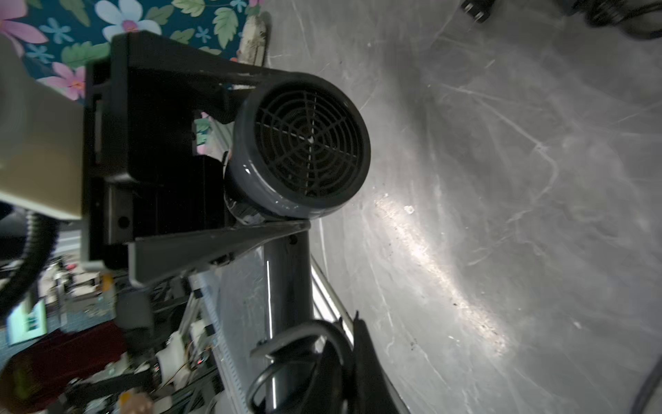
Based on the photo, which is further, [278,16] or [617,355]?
[278,16]

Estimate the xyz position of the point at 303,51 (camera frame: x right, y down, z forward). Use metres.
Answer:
(-0.064, -0.234, 0.388)

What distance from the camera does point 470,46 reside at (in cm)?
23.7

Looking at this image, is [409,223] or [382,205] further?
[382,205]

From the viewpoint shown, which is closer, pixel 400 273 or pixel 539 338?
pixel 539 338

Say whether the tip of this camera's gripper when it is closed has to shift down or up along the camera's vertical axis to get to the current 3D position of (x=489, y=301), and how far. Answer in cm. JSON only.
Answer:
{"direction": "down", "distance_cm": 4.6}

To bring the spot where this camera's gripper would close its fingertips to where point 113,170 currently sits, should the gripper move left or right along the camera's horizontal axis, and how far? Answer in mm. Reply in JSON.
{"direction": "left", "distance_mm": 103}

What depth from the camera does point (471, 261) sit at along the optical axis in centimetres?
24.9

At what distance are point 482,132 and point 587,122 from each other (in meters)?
0.07

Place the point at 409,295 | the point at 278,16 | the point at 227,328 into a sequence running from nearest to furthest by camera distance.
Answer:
the point at 409,295, the point at 278,16, the point at 227,328

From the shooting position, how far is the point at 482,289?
245 mm

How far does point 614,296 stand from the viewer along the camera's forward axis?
186 mm

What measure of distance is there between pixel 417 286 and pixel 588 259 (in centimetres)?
15.7

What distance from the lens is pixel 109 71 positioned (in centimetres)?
11.2

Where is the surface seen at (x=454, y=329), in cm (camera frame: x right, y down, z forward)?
(12.8, 13.7, 26.5)

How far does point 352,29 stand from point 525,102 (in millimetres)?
236

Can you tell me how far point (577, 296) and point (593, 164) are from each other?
4.13 inches

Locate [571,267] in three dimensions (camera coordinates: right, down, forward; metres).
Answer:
(0.199, 0.054, 0.200)

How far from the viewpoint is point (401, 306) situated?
0.30 meters

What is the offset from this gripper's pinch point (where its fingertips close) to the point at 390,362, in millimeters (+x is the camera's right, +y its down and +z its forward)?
(67, 157, 225)

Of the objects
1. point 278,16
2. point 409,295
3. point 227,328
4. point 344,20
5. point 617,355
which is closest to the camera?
point 617,355

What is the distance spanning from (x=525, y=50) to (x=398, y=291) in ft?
0.90

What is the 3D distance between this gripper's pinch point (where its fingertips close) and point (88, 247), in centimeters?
11.8

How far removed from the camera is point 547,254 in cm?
21.0

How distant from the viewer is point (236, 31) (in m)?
0.53

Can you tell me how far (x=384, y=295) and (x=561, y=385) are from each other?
0.18 meters

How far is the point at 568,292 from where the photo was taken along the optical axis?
203mm
